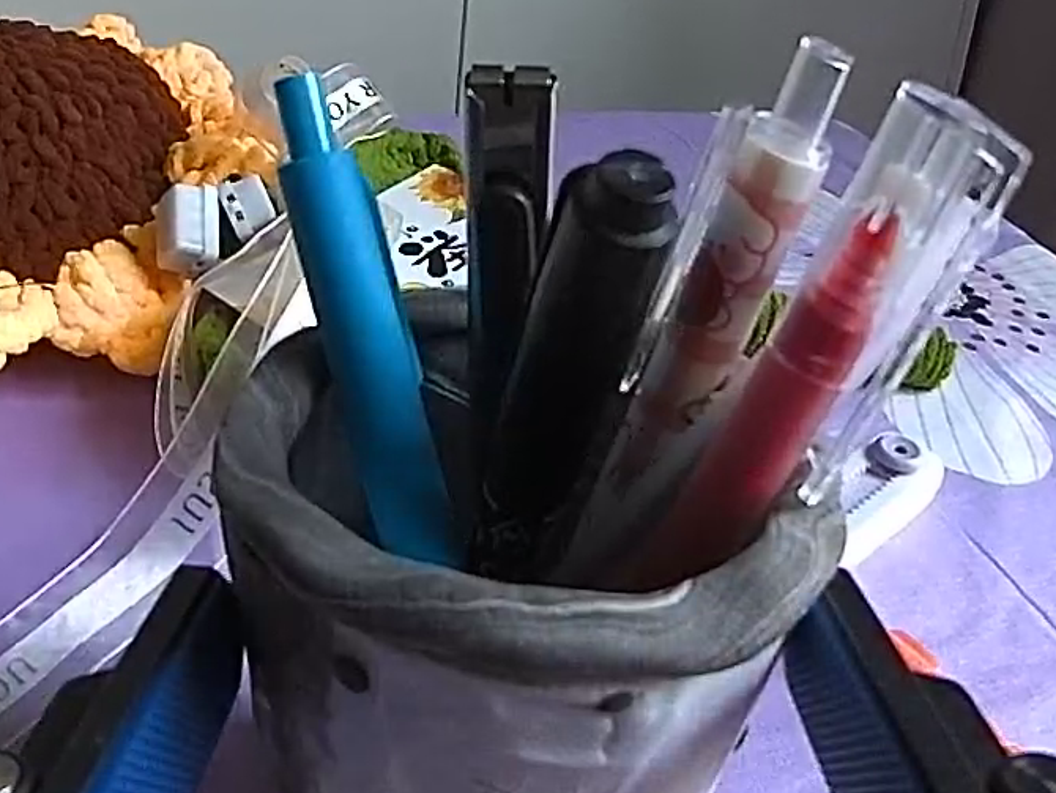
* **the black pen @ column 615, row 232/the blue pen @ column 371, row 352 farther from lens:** blue pen
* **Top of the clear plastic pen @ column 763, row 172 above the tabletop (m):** 0.13
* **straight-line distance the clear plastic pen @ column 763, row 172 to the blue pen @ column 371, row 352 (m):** 0.05
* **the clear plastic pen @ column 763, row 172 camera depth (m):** 0.09
